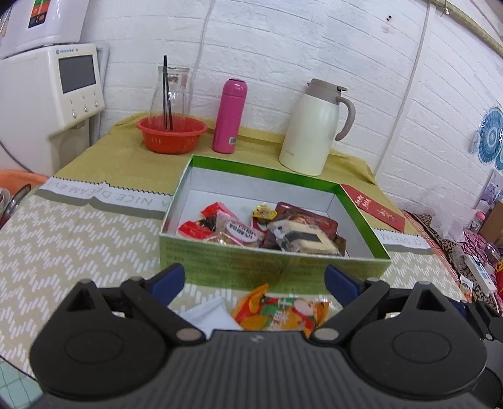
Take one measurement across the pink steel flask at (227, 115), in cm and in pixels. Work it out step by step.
Actual size ≈ 6.3 cm
Opposite edges: (217, 113), (241, 119)
Size in the image = √((241 − 217)² + (119 − 113)²) = 25 px
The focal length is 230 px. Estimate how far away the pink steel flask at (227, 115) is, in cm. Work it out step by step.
Depth = focal length × actual size / size in the image = 230 × 6.3 / 25 = 58.0 cm
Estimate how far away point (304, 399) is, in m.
0.037
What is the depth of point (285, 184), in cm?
42.7
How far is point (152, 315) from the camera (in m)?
0.066
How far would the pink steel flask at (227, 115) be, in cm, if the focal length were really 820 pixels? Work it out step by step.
Depth = focal length × actual size / size in the image = 820 × 6.3 / 25 = 206.6 cm
